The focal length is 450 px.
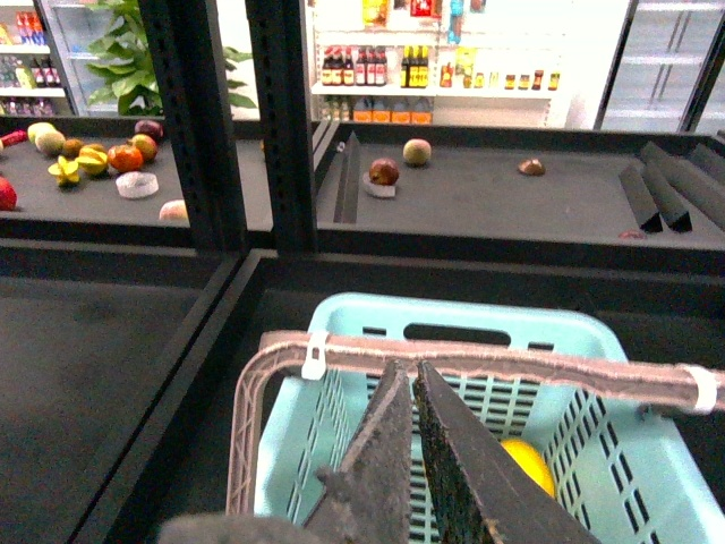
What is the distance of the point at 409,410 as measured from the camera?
81 mm

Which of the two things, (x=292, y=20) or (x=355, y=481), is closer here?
(x=355, y=481)

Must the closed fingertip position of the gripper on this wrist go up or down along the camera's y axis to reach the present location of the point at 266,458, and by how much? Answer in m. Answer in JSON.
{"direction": "down", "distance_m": 0.095}

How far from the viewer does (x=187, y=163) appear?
2.326 feet

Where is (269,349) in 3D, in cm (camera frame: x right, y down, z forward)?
(-5.0, 3.8, 24.4)

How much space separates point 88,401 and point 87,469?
183mm

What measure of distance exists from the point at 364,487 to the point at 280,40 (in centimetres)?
66.9

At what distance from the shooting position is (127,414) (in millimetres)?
495

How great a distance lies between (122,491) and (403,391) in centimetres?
44.5

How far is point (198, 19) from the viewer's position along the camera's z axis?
2.014 ft

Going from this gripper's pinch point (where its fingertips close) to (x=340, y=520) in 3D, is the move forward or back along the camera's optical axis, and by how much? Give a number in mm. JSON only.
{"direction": "back", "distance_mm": 49}

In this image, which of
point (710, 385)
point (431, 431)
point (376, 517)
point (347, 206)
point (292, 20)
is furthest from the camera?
point (347, 206)

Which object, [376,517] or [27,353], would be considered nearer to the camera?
[376,517]

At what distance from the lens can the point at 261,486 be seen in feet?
0.887

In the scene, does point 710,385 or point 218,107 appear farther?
point 218,107

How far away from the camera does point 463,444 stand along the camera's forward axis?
70 millimetres

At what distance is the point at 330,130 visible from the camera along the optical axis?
4.820 ft

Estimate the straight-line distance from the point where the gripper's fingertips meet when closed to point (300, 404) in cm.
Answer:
26.9

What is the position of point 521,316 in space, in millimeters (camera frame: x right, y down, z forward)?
(157, 38, 444)

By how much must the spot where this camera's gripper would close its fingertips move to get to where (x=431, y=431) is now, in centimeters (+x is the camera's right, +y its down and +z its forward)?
(0.4, 0.7, -1.6)

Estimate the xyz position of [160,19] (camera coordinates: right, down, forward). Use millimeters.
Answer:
(-268, -344, 596)

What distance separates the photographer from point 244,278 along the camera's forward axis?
735 mm

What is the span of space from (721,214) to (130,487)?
128.2 cm

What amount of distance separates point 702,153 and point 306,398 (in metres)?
1.556

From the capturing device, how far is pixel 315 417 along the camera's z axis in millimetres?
390

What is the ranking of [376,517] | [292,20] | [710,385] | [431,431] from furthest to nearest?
[292,20], [710,385], [431,431], [376,517]

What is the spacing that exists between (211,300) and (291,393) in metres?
0.373
